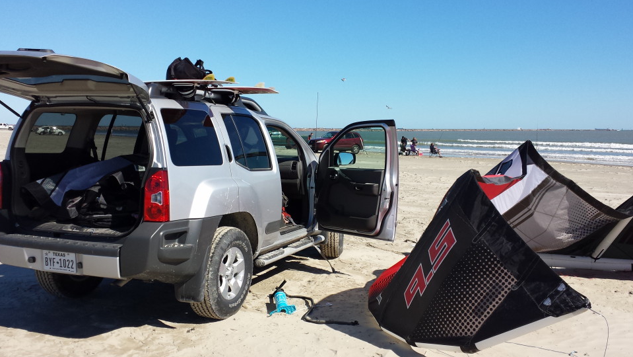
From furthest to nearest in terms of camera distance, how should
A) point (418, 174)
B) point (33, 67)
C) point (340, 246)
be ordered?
point (418, 174)
point (340, 246)
point (33, 67)

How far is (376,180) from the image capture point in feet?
18.0

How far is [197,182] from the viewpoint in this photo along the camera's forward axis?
385 centimetres

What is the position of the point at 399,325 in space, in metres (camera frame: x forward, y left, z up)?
(3.61, -0.63, -1.12)

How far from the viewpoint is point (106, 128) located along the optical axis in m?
4.79

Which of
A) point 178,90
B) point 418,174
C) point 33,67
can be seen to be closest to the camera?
point 33,67

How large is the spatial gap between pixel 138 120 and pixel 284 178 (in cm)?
209

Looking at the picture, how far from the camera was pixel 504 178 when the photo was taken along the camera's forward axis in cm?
553

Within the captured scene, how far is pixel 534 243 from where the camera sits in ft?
19.2

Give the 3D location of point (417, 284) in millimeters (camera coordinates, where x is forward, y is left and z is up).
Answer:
(3487, -746, -782)

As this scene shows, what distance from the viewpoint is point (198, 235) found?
3.78 metres

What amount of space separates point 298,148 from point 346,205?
101cm

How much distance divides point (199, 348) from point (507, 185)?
12.8 feet

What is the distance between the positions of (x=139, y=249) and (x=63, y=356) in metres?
1.03

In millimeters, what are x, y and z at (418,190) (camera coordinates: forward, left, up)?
(13246, -2857, -343)

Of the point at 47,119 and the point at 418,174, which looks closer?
the point at 47,119

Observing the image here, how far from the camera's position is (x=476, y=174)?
148 inches

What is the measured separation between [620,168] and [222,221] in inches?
1004

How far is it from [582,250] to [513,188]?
1.23m

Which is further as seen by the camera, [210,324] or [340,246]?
[340,246]

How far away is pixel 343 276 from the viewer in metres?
5.72

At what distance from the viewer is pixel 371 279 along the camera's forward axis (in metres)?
5.64
